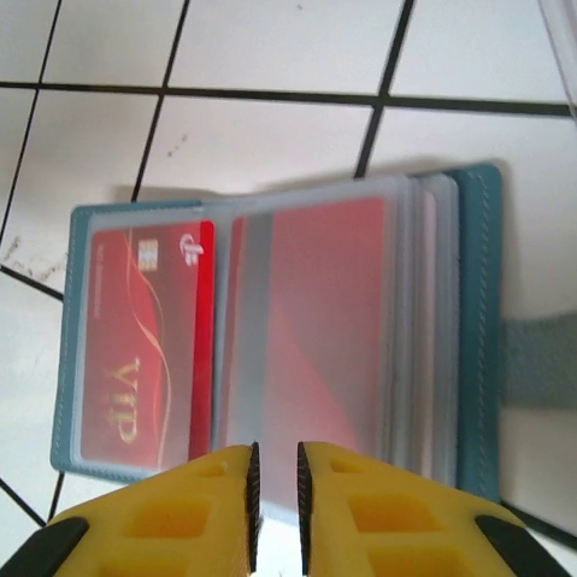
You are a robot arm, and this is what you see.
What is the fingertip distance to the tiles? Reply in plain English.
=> The fingertips are 14.4 centimetres from the tiles.
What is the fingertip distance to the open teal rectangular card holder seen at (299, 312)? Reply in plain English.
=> The fingertips are 5.2 centimetres from the open teal rectangular card holder.
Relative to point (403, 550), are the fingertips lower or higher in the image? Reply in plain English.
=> In the image, the fingertips appear higher than point (403, 550).
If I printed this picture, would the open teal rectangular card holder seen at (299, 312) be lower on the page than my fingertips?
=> No.
